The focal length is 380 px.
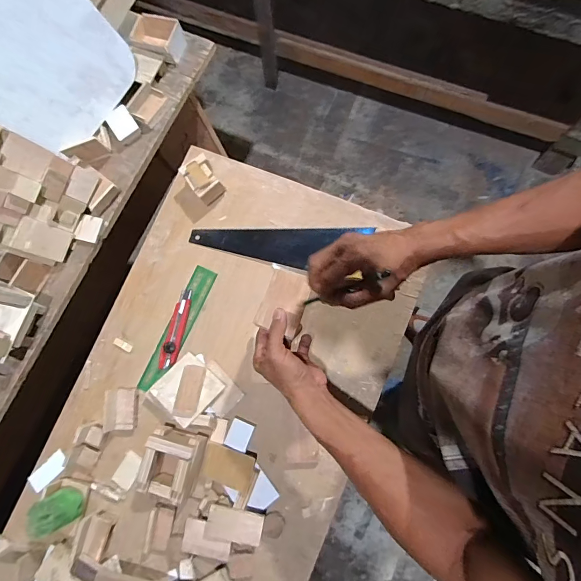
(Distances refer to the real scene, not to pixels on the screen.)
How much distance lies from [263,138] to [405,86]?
0.608 metres

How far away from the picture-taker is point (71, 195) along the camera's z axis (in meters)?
0.705

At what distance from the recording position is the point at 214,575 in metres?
0.611

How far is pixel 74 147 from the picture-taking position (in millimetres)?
732

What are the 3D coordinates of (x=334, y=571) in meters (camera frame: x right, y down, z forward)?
(0.146, 0.936, 1.250)

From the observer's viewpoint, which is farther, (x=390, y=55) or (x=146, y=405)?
(x=390, y=55)

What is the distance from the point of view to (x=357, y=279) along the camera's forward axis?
43.1cm

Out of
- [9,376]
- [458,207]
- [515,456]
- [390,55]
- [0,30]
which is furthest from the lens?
[390,55]

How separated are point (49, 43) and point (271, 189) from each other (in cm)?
45.2

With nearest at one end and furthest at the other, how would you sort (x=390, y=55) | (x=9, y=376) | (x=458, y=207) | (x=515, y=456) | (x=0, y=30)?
(x=515, y=456) → (x=0, y=30) → (x=9, y=376) → (x=458, y=207) → (x=390, y=55)

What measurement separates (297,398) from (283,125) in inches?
57.73

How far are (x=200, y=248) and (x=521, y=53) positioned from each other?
1731 millimetres

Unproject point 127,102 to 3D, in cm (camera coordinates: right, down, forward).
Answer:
(-33.8, -39.1, 77.9)

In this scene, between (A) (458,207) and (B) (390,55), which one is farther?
(B) (390,55)

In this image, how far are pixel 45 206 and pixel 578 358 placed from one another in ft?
2.588

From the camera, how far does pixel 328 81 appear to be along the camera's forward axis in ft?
5.402

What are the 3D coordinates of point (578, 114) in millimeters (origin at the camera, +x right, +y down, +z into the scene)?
(1293, -791, 1687)

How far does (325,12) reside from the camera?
1.710m

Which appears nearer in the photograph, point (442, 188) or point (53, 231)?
point (53, 231)

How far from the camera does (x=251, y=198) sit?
74.4 cm

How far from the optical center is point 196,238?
73.8 cm

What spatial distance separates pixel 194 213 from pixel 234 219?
8.3 centimetres

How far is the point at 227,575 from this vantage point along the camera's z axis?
2.012ft
